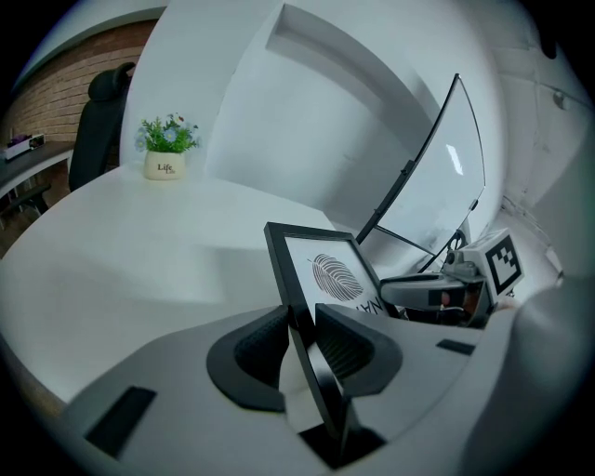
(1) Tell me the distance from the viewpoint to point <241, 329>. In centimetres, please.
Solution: 6.6
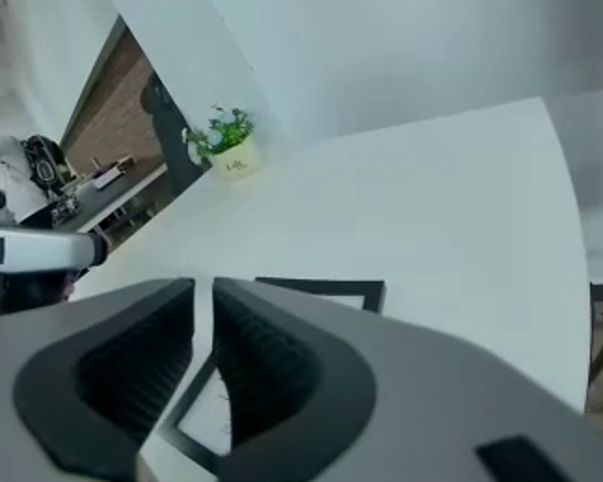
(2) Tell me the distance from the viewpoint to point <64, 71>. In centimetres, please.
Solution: 121.7
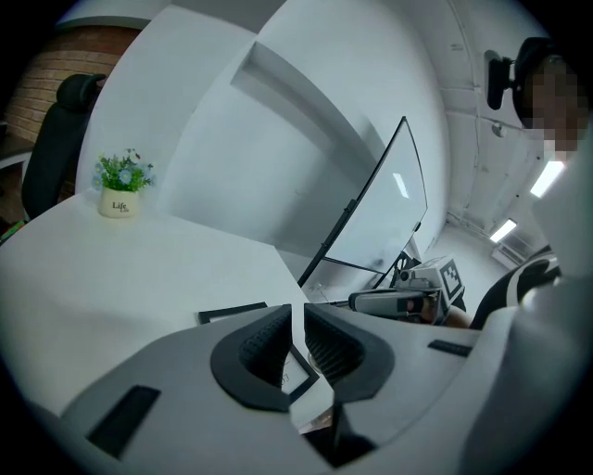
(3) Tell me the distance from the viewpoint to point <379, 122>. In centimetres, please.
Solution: 62.6
